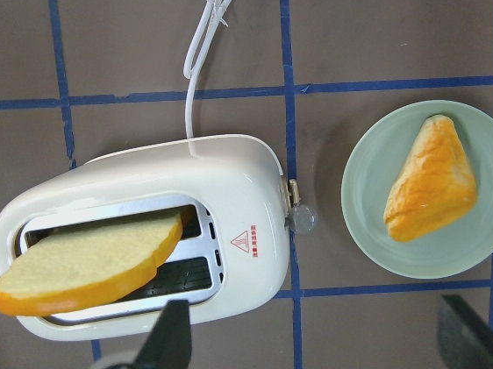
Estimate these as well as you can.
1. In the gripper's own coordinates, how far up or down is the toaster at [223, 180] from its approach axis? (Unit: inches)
up by 1.2
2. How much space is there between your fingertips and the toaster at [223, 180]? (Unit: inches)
6.0
